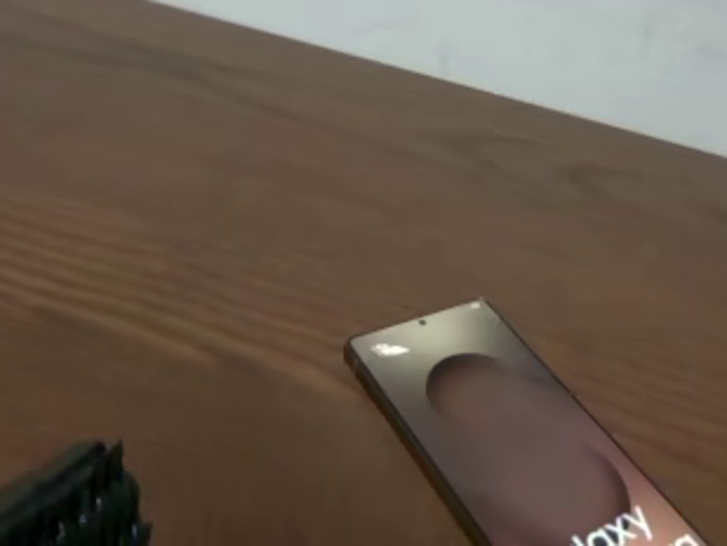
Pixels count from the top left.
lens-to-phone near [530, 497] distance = 286 millimeters.
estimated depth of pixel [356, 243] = 411 millimeters.
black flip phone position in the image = No black flip phone visible.
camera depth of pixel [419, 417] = 312 millimeters.
